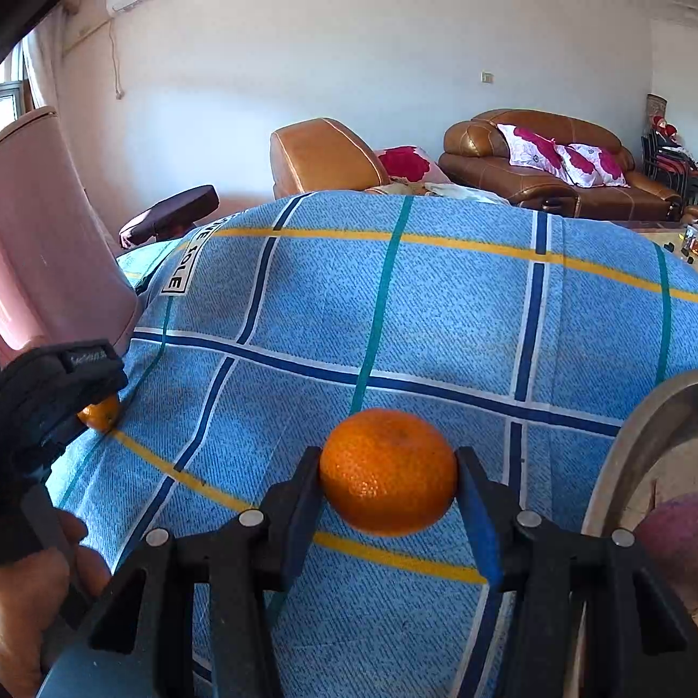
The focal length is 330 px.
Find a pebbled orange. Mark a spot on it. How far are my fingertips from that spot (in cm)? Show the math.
Where the fingertips would meet: at (389, 460), depth ≈ 12.9 cm
Pebbled orange: at (387, 469), depth ≈ 9.6 cm
Forward = object depth − fingertip depth = 9.6 − 12.9 = -3.3 cm
Right of the fingertips ≈ -0.1 cm
Down from the fingertips ≈ -0.7 cm
Straight-line distance = √(forward² + right² + down²) = √((-3.3)² + (-0.1)² + (-0.7)²) = 3.4 cm
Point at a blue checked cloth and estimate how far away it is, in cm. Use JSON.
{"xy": [522, 331], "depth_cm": 15.2}
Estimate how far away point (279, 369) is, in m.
0.173
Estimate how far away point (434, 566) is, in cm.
10.9
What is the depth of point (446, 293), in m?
0.161
